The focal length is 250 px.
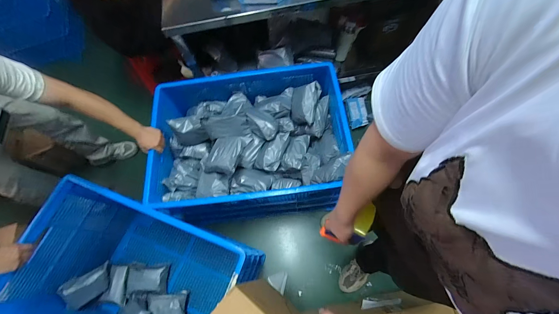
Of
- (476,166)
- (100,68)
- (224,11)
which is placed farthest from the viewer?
(100,68)

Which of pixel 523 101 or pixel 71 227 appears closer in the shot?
pixel 523 101

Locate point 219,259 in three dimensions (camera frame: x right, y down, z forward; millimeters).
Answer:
(-301, 512, 1247)

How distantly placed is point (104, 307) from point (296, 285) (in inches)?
34.58

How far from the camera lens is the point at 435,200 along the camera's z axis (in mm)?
229

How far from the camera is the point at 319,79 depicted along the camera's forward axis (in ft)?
3.62

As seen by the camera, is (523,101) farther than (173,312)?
No

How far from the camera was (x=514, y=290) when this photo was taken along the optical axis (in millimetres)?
190

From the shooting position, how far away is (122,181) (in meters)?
1.70

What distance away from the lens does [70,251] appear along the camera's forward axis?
1055 mm

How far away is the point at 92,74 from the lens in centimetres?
177.4

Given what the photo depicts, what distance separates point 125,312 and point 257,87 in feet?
3.82

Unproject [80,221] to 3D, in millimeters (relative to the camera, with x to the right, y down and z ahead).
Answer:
(-859, 281, 1077)

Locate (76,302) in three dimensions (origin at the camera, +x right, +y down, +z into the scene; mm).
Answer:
(-851, 609, 1045)

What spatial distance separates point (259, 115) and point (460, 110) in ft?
2.93

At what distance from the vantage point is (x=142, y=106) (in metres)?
2.08

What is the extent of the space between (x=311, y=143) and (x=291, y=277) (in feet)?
2.12

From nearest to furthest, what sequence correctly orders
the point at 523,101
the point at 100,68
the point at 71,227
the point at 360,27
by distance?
the point at 523,101 < the point at 71,227 < the point at 360,27 < the point at 100,68

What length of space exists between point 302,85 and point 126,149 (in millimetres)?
1077

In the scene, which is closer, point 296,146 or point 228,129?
point 228,129

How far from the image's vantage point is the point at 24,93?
69.7 centimetres

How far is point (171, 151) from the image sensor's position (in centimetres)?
106.7

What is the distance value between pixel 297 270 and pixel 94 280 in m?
0.91
